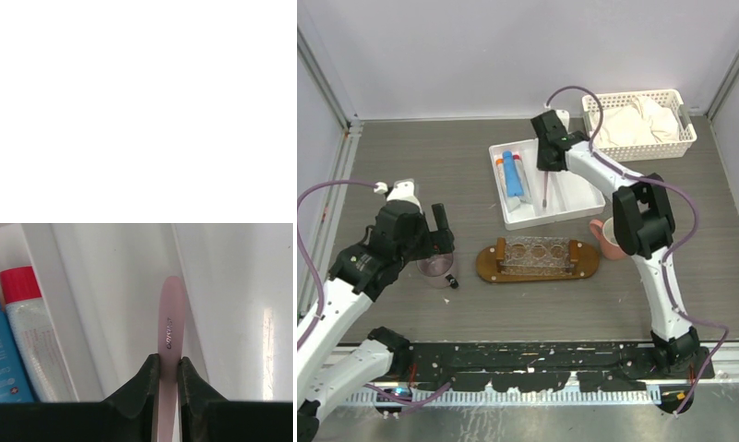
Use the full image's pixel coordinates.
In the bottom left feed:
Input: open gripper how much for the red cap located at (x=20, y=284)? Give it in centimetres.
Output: 2.0 centimeters
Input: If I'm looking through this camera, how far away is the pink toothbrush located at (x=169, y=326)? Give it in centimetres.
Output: 13.8 centimeters
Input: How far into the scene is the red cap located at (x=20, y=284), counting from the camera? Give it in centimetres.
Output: 14.4 centimeters
